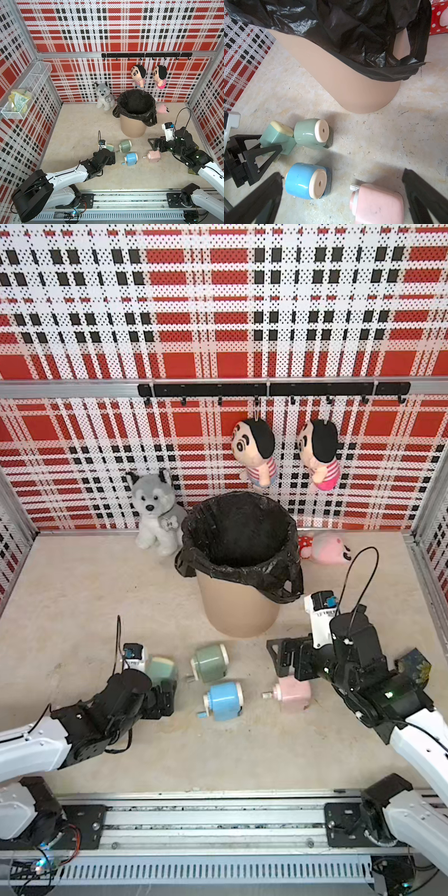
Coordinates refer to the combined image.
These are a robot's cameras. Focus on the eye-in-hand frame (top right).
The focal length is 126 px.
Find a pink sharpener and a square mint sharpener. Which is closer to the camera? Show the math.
Pink sharpener: at (376, 203), depth: about 18.4 cm
Square mint sharpener: at (275, 135), depth: about 31.8 cm
Depths: 18.4 < 31.8
Closer: pink sharpener
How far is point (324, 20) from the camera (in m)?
0.114
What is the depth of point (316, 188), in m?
0.235
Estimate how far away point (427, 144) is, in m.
0.257
